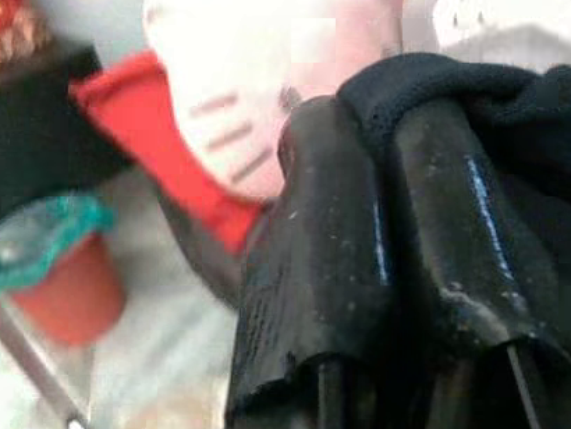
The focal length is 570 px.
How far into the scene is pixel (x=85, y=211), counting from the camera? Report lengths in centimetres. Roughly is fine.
About 129 cm
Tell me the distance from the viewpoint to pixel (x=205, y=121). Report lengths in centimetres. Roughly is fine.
About 78 cm
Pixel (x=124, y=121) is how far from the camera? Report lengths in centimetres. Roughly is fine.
About 90 cm
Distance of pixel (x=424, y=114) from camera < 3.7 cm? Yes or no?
No
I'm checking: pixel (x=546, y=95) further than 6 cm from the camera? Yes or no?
Yes
